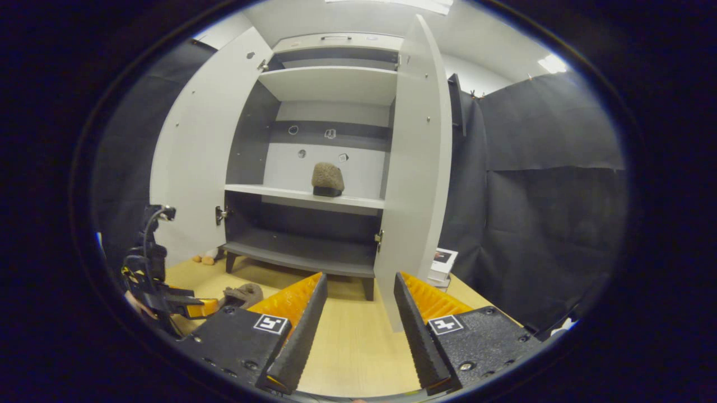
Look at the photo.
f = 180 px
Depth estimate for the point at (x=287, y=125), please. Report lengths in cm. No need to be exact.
About 66 centimetres.
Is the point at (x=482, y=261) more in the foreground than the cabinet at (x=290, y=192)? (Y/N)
N
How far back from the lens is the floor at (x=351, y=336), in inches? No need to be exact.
The floor at (x=351, y=336) sits about 12 inches away.
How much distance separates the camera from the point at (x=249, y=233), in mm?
It's 558 millimetres away.
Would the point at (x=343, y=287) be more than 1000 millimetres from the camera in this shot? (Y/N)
N
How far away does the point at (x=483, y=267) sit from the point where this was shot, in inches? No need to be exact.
It's roughly 37 inches from the lens.
